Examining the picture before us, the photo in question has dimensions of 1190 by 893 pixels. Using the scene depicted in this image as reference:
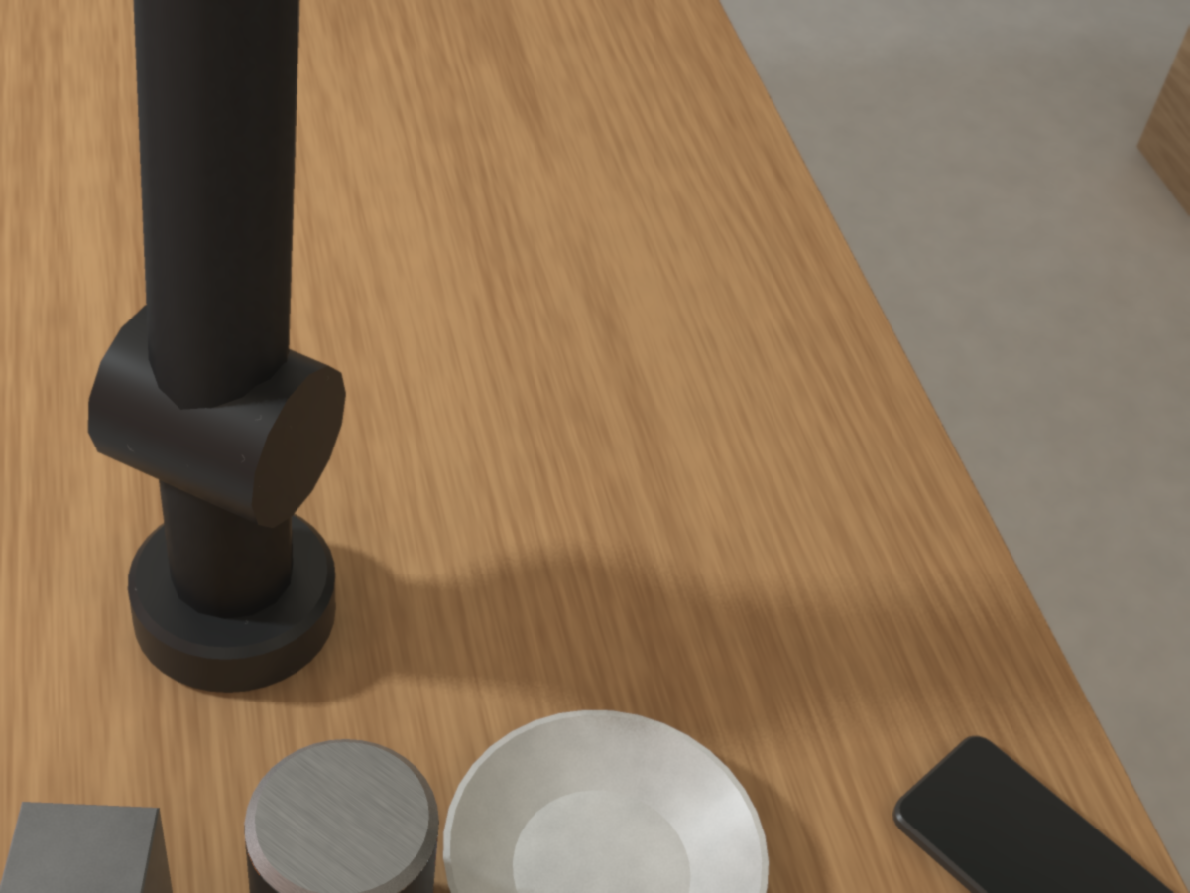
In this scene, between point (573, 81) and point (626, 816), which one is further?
point (573, 81)

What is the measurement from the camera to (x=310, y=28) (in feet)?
3.863

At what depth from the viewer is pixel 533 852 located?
0.733 m

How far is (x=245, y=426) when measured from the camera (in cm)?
66.2

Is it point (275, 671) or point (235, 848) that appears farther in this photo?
point (275, 671)

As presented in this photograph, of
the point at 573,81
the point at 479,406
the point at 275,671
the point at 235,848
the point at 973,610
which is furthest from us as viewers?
the point at 573,81

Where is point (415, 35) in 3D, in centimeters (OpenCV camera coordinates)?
(-13.3, -30.3, 118.7)

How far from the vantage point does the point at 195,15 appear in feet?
1.803

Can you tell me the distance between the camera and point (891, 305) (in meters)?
2.494

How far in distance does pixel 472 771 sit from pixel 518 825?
33 millimetres

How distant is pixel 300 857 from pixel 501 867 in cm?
14.3

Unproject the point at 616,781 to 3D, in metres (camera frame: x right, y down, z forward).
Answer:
(0.010, 0.158, 0.761)

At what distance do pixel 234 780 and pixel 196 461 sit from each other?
0.165 meters

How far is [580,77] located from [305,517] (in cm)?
46.1

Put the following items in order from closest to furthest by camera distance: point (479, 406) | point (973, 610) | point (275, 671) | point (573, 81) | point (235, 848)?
point (235, 848) → point (275, 671) → point (973, 610) → point (479, 406) → point (573, 81)

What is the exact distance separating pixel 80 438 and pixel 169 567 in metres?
0.137

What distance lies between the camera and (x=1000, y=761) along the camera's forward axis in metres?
0.792

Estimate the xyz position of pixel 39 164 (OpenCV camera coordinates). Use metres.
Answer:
(-0.358, -0.182, 1.036)

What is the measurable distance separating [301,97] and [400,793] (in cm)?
63.2

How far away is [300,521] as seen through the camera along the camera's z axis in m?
0.812

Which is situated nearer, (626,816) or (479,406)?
(626,816)

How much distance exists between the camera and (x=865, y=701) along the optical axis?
818mm

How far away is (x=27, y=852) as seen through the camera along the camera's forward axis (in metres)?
0.629
